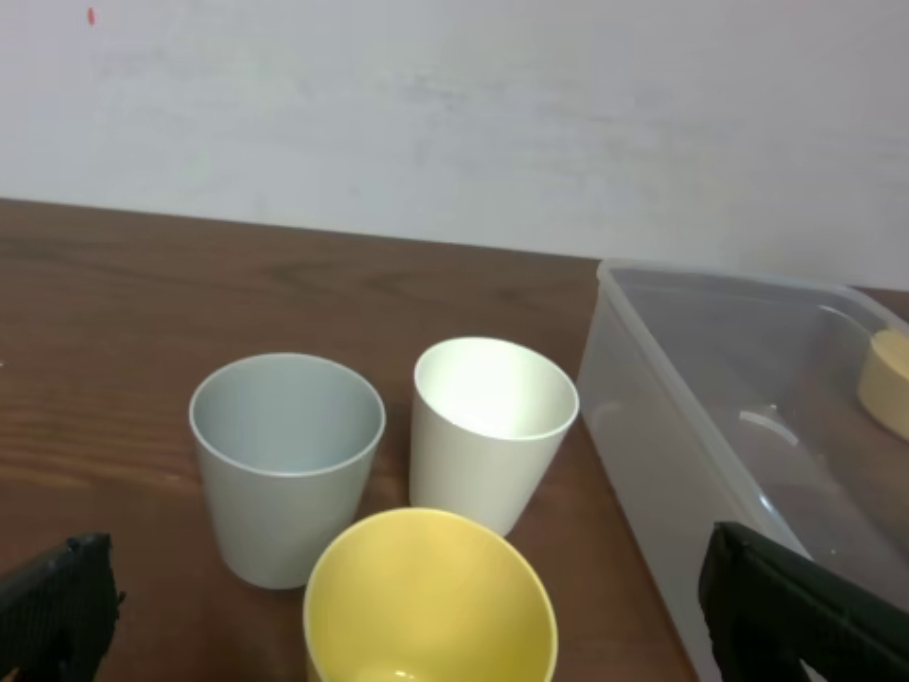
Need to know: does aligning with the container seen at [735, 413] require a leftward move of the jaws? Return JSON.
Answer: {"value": false}
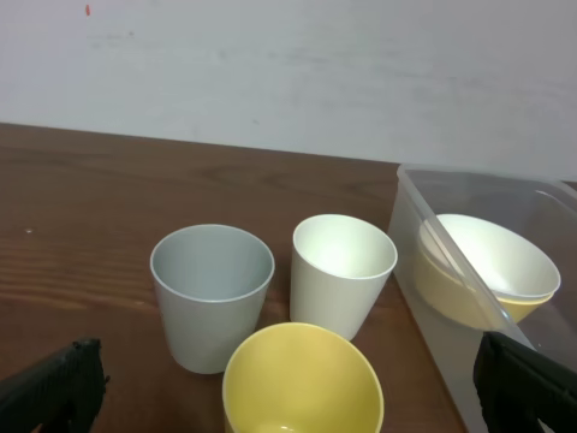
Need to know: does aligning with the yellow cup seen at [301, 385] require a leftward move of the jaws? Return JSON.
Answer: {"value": false}
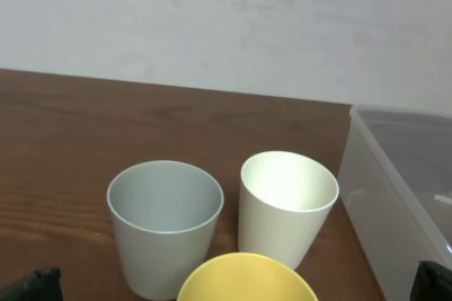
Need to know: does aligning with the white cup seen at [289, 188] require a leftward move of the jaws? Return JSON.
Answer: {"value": false}
